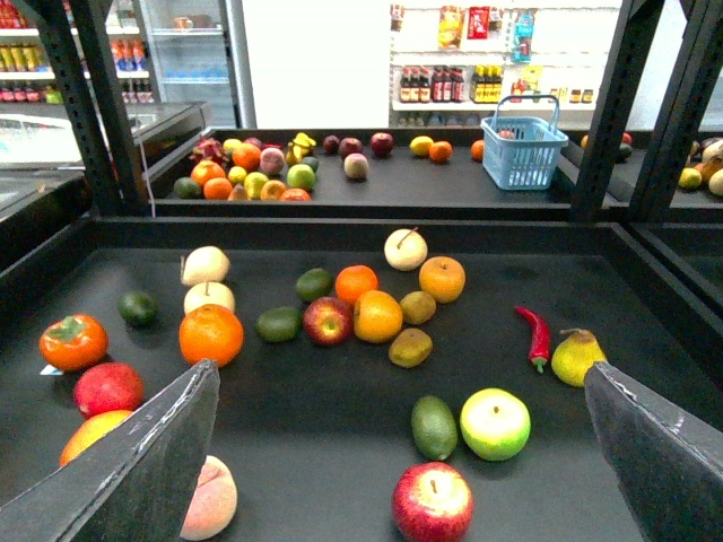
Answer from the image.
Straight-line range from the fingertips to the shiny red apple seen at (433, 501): 16.2 in.
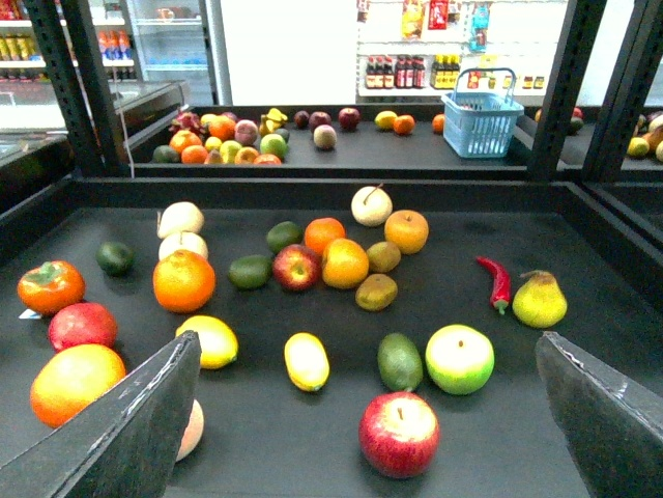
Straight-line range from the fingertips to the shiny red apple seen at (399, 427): 14.8 in.
